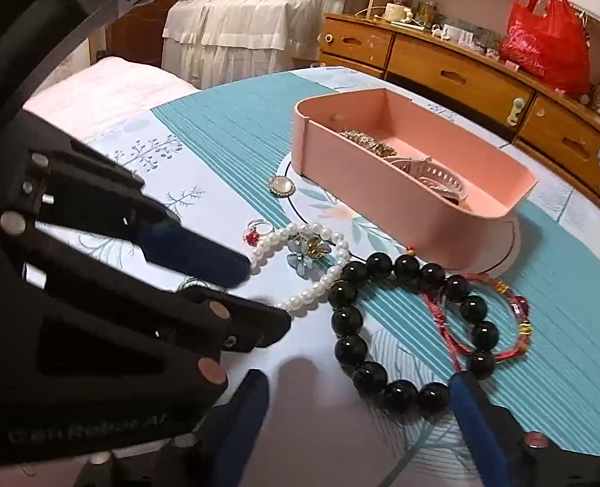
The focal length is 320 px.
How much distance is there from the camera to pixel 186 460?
0.198 ft

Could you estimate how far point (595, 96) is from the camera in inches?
28.76

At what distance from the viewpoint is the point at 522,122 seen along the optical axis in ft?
2.483

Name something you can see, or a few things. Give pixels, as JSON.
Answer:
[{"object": "red cord bracelet", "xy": [501, 351]}, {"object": "black bead bracelet", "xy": [372, 375]}, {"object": "pink tray", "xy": [397, 201]}, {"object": "round pearl brooch", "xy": [279, 185]}, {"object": "blue flower brooch", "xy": [308, 253]}, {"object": "red plastic bag", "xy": [549, 41]}]

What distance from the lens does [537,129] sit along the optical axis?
2.296ft

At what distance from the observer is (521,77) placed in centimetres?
68.9

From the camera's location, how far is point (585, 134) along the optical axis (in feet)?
1.886

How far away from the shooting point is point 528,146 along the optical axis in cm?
75.3

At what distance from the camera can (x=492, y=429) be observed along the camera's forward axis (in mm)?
62

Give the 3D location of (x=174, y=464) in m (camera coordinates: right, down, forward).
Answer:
(-0.033, 0.049, 0.058)
